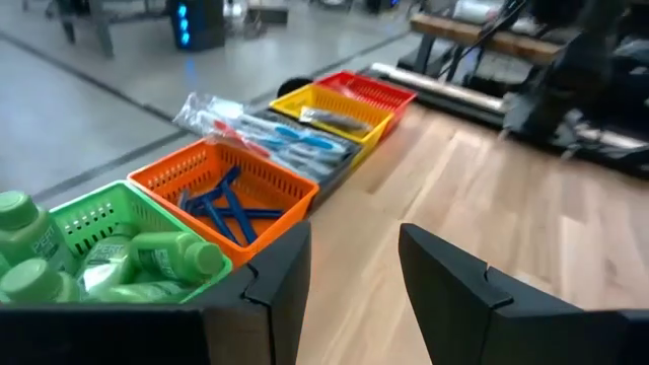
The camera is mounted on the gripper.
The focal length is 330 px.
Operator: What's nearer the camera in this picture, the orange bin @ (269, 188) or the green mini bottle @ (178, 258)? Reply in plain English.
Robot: The green mini bottle sits closer.
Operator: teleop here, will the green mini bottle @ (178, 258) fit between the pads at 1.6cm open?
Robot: No.
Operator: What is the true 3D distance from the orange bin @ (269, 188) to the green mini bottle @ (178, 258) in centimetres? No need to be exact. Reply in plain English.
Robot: I get 15cm.
